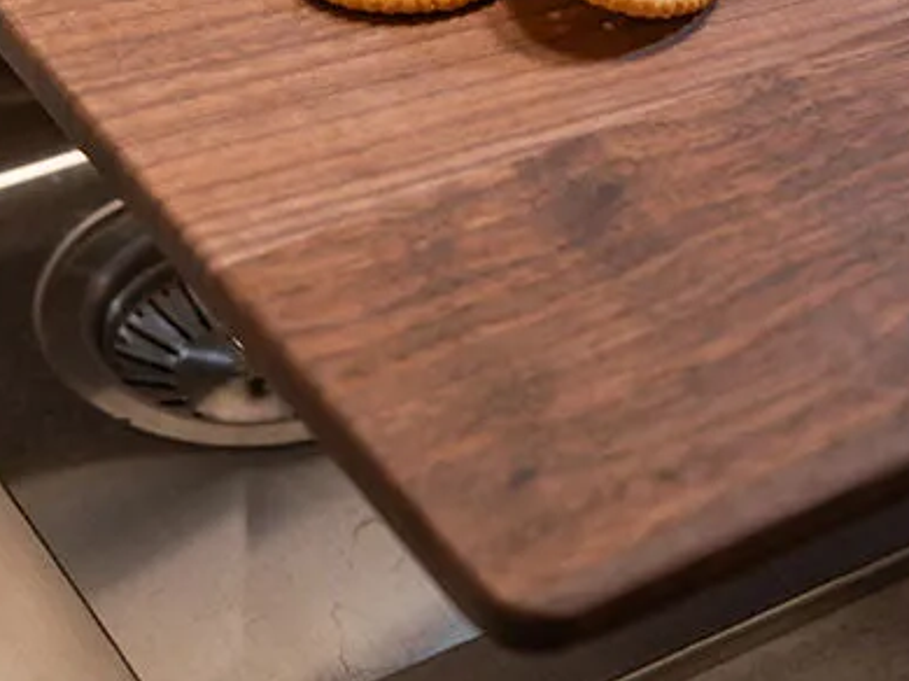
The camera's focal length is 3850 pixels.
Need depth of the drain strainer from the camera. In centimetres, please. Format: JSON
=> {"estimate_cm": 106.7}
